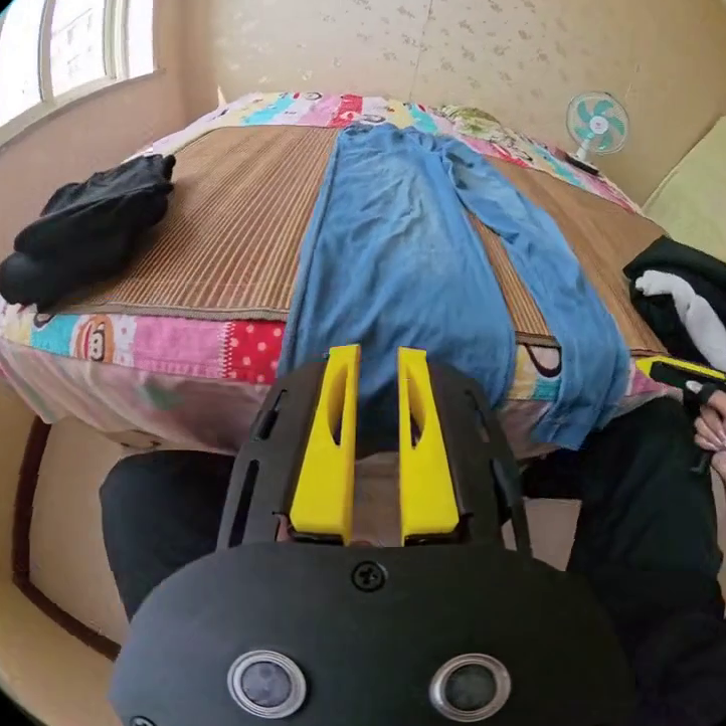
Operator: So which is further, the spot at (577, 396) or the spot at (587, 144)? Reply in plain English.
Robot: The spot at (587, 144) is farther.
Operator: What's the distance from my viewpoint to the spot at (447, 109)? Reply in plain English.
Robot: 1.002 metres, roughly.
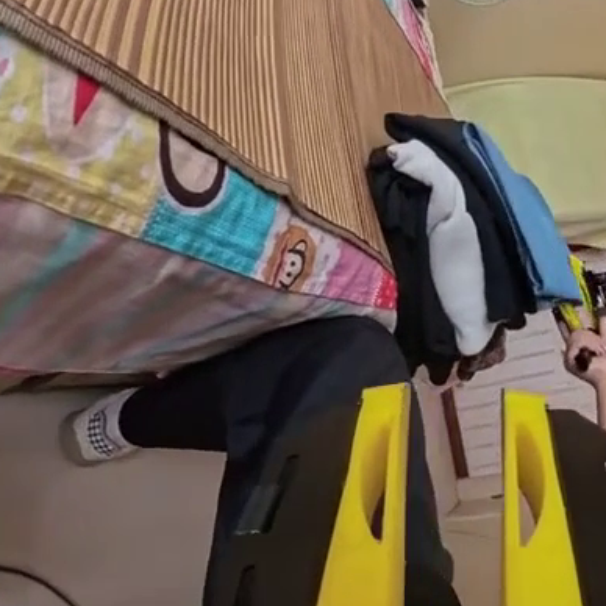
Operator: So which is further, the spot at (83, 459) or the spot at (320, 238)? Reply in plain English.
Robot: The spot at (83, 459) is farther.
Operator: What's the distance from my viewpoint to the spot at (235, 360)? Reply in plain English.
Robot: 0.541 metres, roughly.
